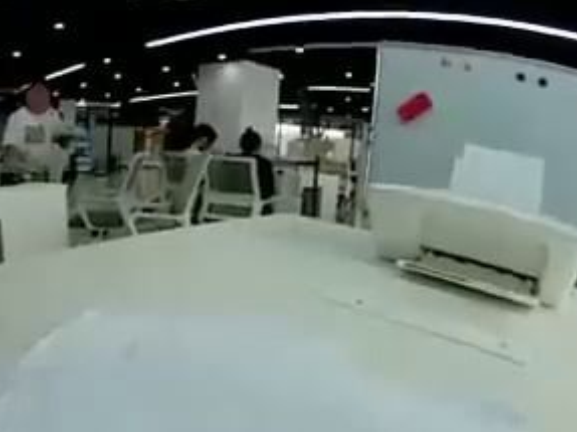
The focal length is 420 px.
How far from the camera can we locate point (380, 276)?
700 millimetres

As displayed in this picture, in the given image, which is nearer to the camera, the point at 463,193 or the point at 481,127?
the point at 463,193

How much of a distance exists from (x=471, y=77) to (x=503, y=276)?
2.422 ft

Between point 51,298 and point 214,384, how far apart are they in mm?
282

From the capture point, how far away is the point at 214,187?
122.28 inches

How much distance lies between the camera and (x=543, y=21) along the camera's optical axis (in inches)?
128.10

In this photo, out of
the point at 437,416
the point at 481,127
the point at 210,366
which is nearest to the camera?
the point at 437,416

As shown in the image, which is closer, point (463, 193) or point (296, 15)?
point (463, 193)

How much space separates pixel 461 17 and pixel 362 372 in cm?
433.8

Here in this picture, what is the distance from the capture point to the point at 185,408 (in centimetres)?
27.3

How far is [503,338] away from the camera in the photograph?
0.477 meters

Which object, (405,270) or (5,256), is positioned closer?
(405,270)

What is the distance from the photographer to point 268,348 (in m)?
0.389

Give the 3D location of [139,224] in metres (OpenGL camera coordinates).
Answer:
(-0.766, -0.021, -2.106)

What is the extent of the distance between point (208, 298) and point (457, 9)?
14.097ft

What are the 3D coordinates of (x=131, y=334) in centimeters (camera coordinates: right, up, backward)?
(-15.5, -11.3, -38.4)

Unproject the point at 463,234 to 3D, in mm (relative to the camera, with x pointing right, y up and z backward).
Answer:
(324, -20, -742)

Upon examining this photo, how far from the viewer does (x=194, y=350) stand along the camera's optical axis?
365 mm

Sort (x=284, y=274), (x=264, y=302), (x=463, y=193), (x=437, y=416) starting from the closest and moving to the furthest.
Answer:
1. (x=437, y=416)
2. (x=264, y=302)
3. (x=284, y=274)
4. (x=463, y=193)

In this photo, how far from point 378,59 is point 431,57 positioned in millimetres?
176

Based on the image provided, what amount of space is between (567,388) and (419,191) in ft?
1.609

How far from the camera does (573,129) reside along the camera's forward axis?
1.026 meters

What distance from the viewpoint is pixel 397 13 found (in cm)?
400.2
